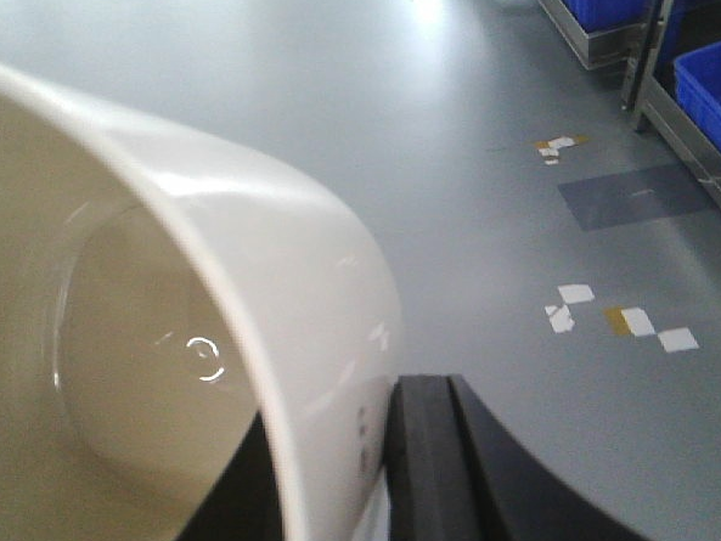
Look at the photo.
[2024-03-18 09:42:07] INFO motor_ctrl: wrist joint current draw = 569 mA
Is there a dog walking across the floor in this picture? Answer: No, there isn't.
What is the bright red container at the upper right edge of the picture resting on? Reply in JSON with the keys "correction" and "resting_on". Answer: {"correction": "the container is blue, not red", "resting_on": "a metal frame or rack"}
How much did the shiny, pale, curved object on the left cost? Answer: Can't tell from a photo.
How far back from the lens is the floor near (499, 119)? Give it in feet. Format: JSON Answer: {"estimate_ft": 5.6}
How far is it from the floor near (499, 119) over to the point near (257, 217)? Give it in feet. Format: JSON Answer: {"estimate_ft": 5.6}
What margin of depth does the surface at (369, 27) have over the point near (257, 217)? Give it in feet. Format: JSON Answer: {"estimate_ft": 6.6}
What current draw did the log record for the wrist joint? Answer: The log recorded a wrist joint current draw of 569 mA.
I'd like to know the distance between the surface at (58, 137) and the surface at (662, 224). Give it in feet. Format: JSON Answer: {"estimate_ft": 4.8}
